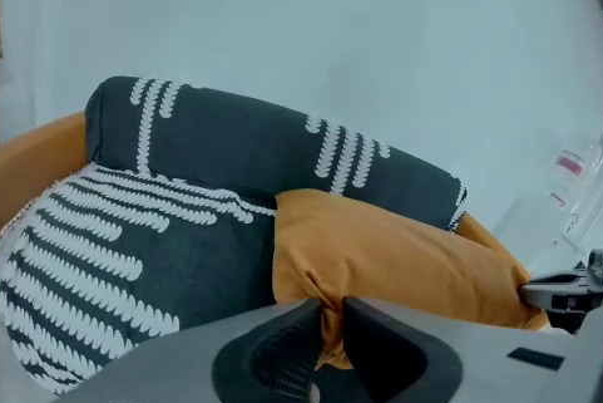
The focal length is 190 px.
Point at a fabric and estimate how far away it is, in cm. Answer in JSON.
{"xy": [258, 148], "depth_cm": 54.6}
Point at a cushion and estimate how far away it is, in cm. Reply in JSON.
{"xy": [186, 254], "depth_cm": 32.1}
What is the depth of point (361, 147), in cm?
61.9
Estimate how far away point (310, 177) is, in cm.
60.7
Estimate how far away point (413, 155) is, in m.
0.719
